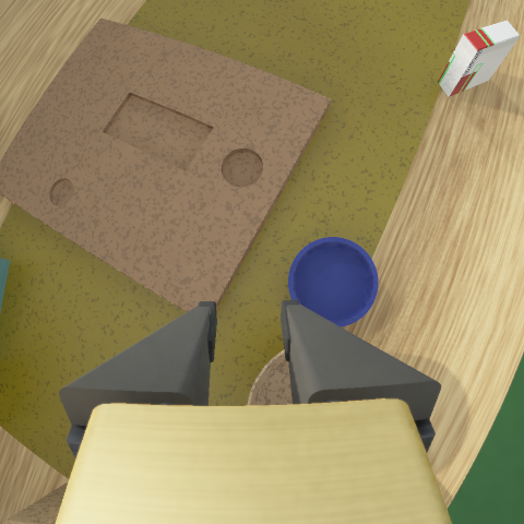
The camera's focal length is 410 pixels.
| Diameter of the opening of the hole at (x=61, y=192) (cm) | 2 |
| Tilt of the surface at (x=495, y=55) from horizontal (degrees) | 90 |
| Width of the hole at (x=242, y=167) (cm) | 3 |
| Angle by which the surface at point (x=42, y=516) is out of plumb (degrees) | 0 |
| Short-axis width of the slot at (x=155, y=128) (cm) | 4 |
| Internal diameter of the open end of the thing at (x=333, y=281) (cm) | 5 |
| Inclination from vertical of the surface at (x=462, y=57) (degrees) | 0 |
